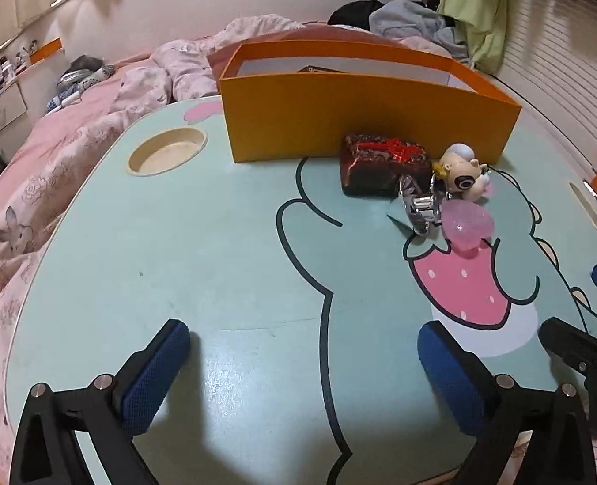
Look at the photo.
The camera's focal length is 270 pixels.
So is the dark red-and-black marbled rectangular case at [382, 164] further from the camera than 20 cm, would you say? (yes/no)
No.
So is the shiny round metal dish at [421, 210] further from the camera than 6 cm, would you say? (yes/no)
Yes.
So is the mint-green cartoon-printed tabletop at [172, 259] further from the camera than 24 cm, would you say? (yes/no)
No.
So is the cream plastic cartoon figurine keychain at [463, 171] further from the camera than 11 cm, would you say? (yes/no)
Yes.
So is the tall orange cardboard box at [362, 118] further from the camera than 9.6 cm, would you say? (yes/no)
Yes.
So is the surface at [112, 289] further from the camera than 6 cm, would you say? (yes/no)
Yes.
